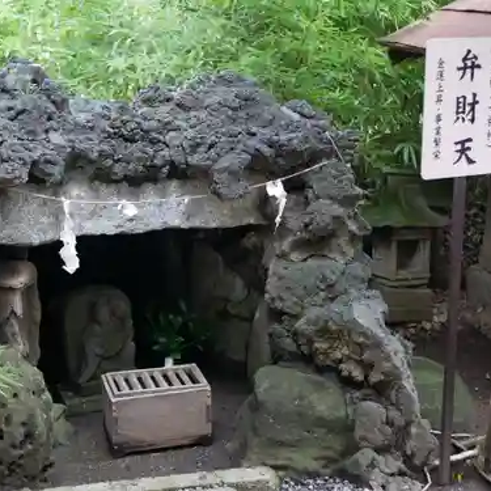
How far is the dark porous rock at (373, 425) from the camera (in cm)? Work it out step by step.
Edges: (373, 401), (373, 449)
True span ≈ 26.9 cm
Span in pixels = 449 - 401 = 48 px
Focal length ≈ 810 px
Depth = focal length × true span / span in pixels = 810 × 26.9 / 48 = 453.9 cm
